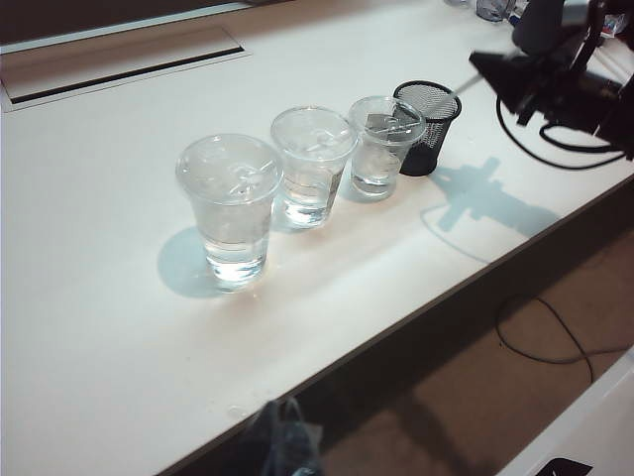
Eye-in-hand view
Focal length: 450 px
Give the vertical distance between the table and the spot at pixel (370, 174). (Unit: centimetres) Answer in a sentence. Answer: Its height is 4.1 centimeters.
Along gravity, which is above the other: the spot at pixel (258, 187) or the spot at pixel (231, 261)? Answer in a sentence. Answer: It's the spot at pixel (258, 187).
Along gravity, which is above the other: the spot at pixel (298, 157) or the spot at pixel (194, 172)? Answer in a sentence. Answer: The spot at pixel (194, 172) is higher.
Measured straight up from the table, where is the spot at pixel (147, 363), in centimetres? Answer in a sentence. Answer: It's 0.0 centimeters up.
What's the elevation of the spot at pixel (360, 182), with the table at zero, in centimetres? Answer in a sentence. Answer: Its height is 2.1 centimeters.
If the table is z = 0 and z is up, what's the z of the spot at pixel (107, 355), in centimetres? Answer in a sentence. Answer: It's 0.0 centimeters up.
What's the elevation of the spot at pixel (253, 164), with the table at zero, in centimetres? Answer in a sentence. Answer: Its height is 15.1 centimeters.
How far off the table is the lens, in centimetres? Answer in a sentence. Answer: The camera is at 43.2 centimeters.
